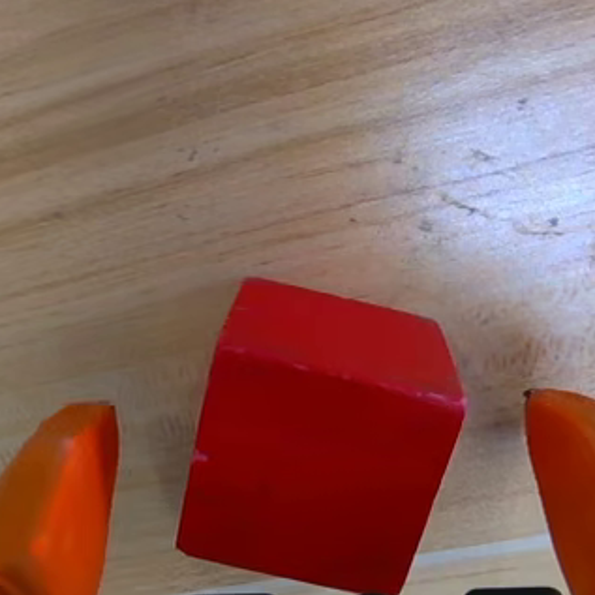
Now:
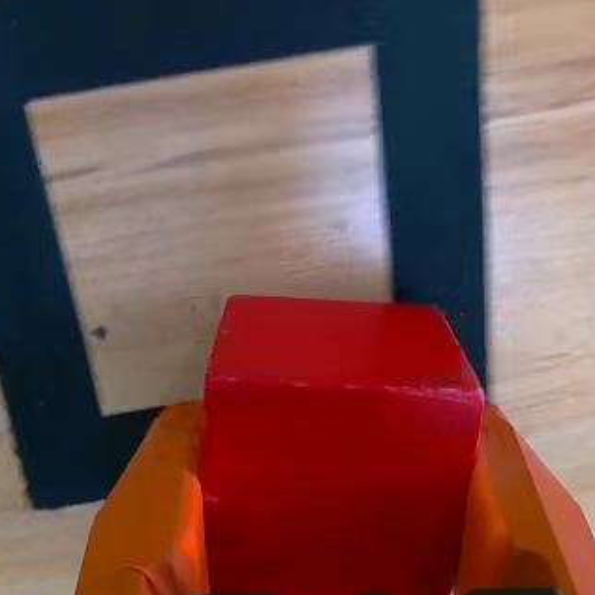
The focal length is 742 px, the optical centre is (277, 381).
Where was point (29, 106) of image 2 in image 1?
out of view
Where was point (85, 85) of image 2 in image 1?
out of view
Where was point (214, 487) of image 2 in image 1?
moved
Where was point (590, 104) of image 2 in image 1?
out of view
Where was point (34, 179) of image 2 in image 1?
out of view
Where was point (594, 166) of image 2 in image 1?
out of view
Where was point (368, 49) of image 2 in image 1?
out of view
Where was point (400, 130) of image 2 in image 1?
out of view
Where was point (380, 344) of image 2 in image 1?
on the gripper
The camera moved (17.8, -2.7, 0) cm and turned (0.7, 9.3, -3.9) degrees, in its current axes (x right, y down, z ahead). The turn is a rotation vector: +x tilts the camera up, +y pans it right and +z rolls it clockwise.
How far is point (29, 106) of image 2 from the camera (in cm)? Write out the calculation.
In image 1: out of view, so can't triangulate
Estimated depth ~ 13.2 cm
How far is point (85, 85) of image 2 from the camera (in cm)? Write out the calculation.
In image 1: out of view, so can't triangulate
Estimated depth ~ 13.1 cm
